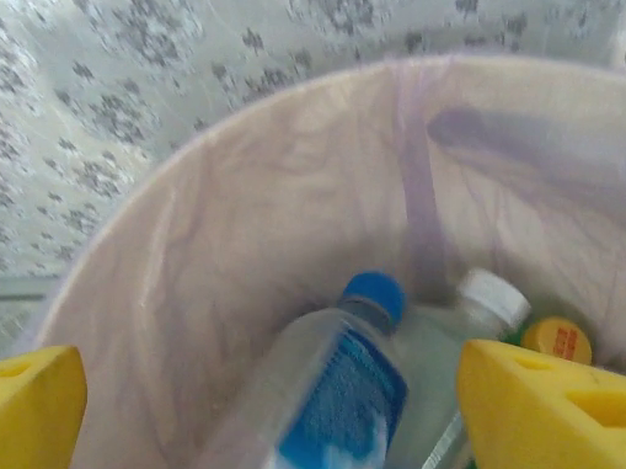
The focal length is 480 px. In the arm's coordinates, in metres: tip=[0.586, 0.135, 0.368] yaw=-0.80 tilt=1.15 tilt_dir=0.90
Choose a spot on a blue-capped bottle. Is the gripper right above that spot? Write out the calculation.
Blue-capped bottle: pixel (344, 383)
Where the gripper would land: (349, 458)
Gap right in the picture ≈ 0.001 m
Gap up in the picture ≈ 0.024 m
Picture right, in the arm's axes = (cos(yaw), sin(yaw)) = (cos(-0.80), sin(-0.80)) = (0.697, -0.717)
Picture up, in the arm's axes = (-sin(yaw), cos(yaw)) = (0.717, 0.697)
Move = gap right × picture right + gap up × picture up = 0.001 × (0.697, -0.717) + 0.024 × (0.717, 0.697) = (0.018, 0.016) m
Goal = tip + move = (0.586, 0.135) + (0.018, 0.016) = (0.604, 0.151) m
Length of the move = √(0.018² + 0.016²) = 0.024 m
Lined up (within 0.02 m)? 0.024 ≥ 0.02, so no
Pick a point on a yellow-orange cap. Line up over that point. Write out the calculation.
Yellow-orange cap: pixel (556, 339)
Where the gripper would land: (349, 458)
Gap right in the picture ≈ 0.102 m
Gap up in the picture ≈ 0.062 m
Picture right, in the arm's axes = (cos(yaw), sin(yaw)) = (cos(-0.80), sin(-0.80)) = (0.697, -0.717)
Picture up, in the arm's axes = (-sin(yaw), cos(yaw)) = (0.717, 0.697)
Move = gap right × picture right + gap up × picture up = 0.102 × (0.697, -0.717) + 0.062 × (0.717, 0.697) = (0.116, -0.030) m
Goal = tip + move = (0.586, 0.135) + (0.116, -0.030) = (0.702, 0.105) m
Length of the move = √(0.116² + (-0.030)²) = 0.120 m
Lined up already (within 0.02 m)? 0.120 ≥ 0.02, so no
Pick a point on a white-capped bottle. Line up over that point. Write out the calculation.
White-capped bottle: pixel (486, 302)
Where the gripper would land: (349, 458)
Gap right in the picture ≈ 0.069 m
Gap up in the picture ≈ 0.072 m
Picture right, in the arm's axes = (cos(yaw), sin(yaw)) = (cos(-0.80), sin(-0.80)) = (0.697, -0.717)
Picture up, in the arm's axes = (-sin(yaw), cos(yaw)) = (0.717, 0.697)
Move = gap right × picture right + gap up × picture up = 0.069 × (0.697, -0.717) + 0.072 × (0.717, 0.697) = (0.100, 0.001) m
Goal = tip + move = (0.586, 0.135) + (0.100, 0.001) = (0.686, 0.136) m
Length of the move = √(0.100² + 0.001²) = 0.100 m
Lined up already (within 0.02 m)? 0.100 ≥ 0.02, so no
